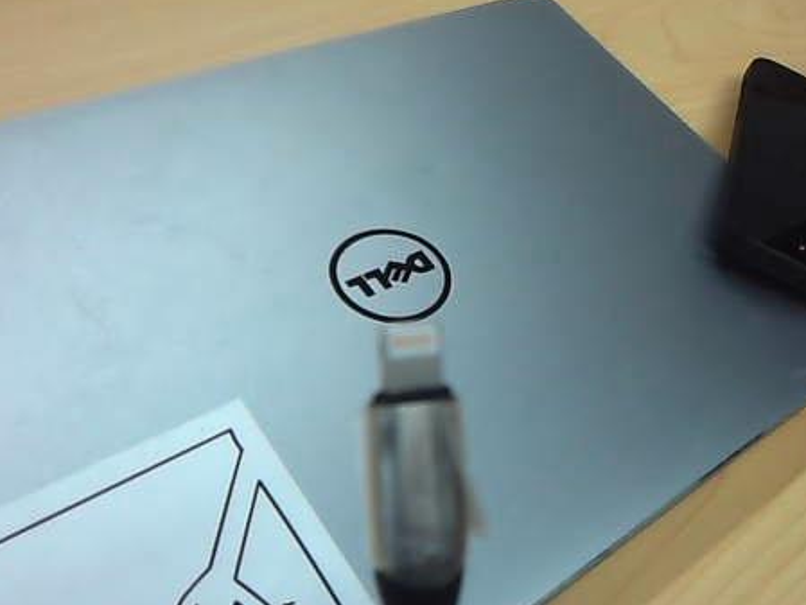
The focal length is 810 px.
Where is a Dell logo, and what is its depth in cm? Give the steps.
Location: (388, 273)
Opposite edges: (331, 274), (449, 274)
Size in the image = 449 - 331 = 118 px
True size ≈ 3.9 cm
Distance from the camera = focal length * true size / size in the image = 810 * 3.9 / 118 = 26.8 cm
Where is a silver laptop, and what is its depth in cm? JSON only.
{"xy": [169, 250], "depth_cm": 25.5}
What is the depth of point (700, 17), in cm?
45.0
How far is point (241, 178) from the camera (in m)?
0.279
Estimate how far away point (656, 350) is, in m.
0.279
